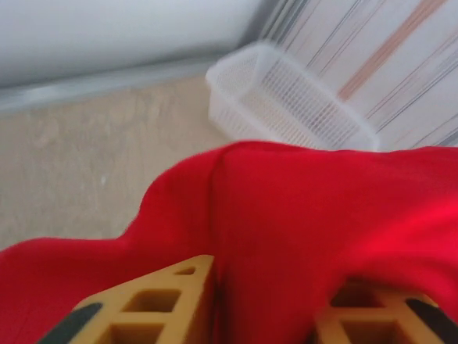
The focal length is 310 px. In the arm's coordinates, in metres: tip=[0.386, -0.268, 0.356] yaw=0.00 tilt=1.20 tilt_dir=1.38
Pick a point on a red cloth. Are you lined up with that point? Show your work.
Red cloth: at (313, 219)
Spot straight below the gripper: (249, 265)
Gap right in the picture ≈ 0.004 m
Gap up in the picture ≈ 0.004 m
Picture right, in the arm's axes = (cos(yaw), sin(yaw)) = (cos(0.00), sin(0.00)) = (1.000, 0.000)
Picture up, in the arm's axes = (-sin(yaw), cos(yaw)) = (0.000, 1.000)
Move = gap right × picture right + gap up × picture up = 0.004 × (1.000, 0.000) + 0.004 × (0.000, 1.000) = (0.004, 0.004) m
Goal = tip + move = (0.386, -0.268) + (0.004, 0.004) = (0.390, -0.264) m
Distance to move = √(0.004² + 0.004²) = 0.006 m
Lined up (within 0.02 m)? 0.006 < 0.02, so yes
